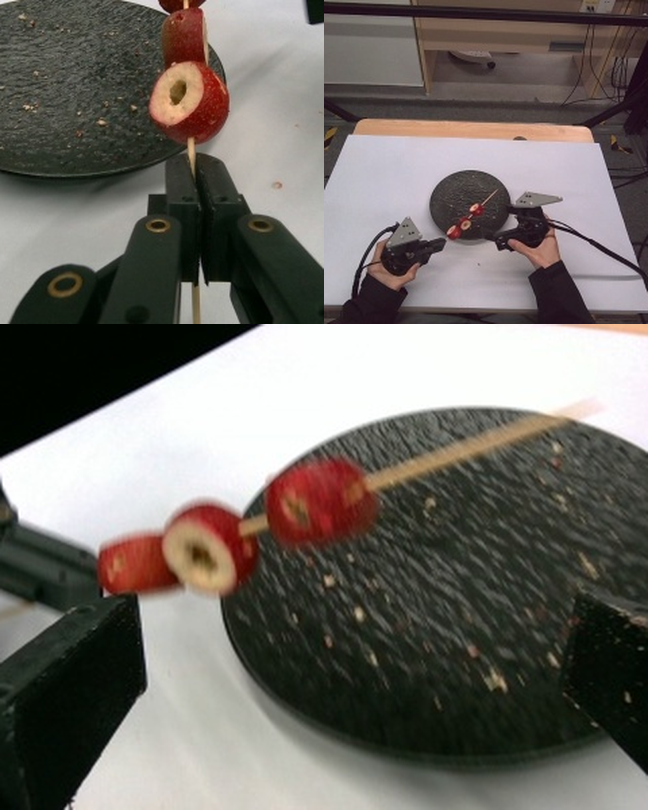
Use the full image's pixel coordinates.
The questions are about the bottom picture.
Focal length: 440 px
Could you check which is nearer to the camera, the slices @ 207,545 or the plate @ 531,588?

the slices

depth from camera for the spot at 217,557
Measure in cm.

around 13.5 centimeters

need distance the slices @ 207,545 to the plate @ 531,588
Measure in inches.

around 5.3 inches

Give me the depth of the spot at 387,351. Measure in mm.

around 394 millimeters

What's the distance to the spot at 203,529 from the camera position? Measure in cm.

around 13.2 centimeters

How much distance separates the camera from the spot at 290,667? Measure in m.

around 0.177 meters

